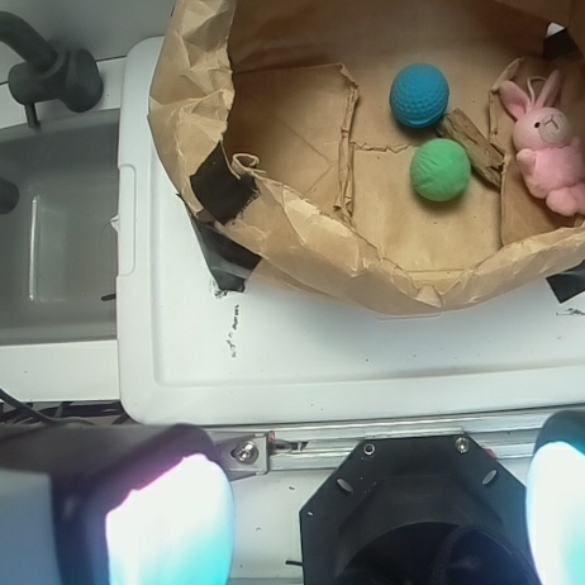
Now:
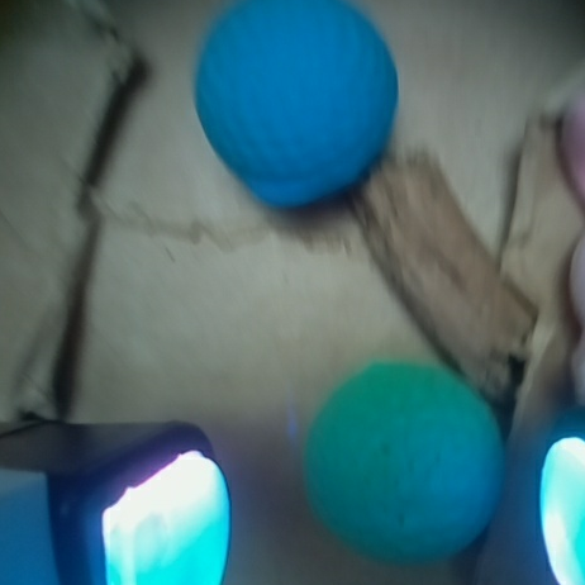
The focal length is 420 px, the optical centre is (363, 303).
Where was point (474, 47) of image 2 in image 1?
[467, 75]
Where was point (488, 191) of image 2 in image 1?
[481, 120]
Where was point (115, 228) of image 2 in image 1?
[358, 151]
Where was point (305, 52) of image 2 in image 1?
[426, 83]
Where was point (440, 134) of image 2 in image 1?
[461, 105]
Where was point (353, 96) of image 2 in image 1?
[439, 92]
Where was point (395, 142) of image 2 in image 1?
[447, 110]
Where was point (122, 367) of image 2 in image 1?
[367, 195]
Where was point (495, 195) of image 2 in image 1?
[483, 121]
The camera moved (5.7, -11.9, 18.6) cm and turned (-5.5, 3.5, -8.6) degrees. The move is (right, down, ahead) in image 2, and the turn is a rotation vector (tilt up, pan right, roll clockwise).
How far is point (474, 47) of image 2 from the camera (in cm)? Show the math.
In image 1: (467, 75)
Lens distortion: too large to triangulate
Estimated depth ≈ 10.0 cm
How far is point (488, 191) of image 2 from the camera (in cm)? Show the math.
In image 1: (481, 120)
Lens distortion: small
Corrected for the turn = (481, 120) rotated by (5.5, -3.5, 8.6) degrees = (488, 92)
Disparity in y = 92 − 191 = -99 px
Pixels from centre = 92 − 303 = -211 px
Depth = (focal length × move down − pixels from centre × move ahead) ÷ disparity = (420 × (-11.9) − (-211) × 18.6) ÷ (-99) = (-4998 − (-3924.6)) ÷ (-99) = -1073.4 ÷ (-99) = 10.8 cm
